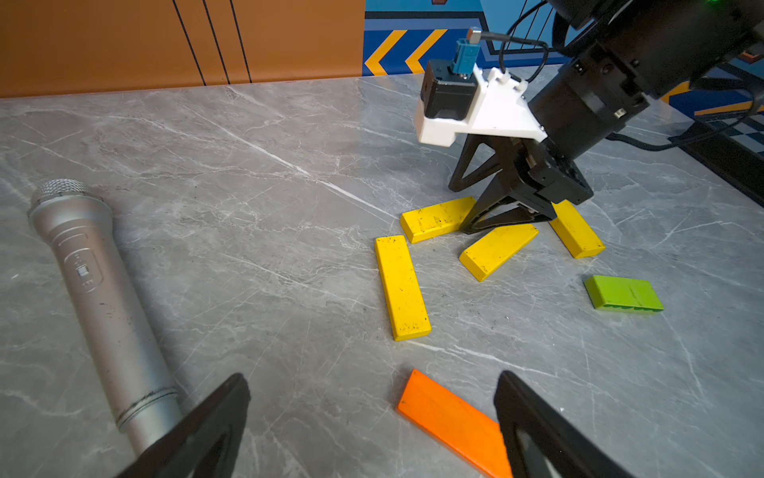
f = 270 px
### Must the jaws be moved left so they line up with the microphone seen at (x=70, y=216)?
yes

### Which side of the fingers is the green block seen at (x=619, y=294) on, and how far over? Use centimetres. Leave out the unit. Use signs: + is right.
23.3

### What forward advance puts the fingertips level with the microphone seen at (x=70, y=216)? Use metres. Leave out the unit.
0.136

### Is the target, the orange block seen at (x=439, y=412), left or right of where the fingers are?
right

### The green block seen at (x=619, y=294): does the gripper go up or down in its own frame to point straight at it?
down

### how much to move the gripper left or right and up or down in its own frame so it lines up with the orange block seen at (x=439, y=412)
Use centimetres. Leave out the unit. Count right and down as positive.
(4.5, 9.9)

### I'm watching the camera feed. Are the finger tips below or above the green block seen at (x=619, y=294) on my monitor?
below

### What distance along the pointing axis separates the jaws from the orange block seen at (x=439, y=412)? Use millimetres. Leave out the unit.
51

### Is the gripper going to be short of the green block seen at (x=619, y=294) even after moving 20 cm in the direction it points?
no

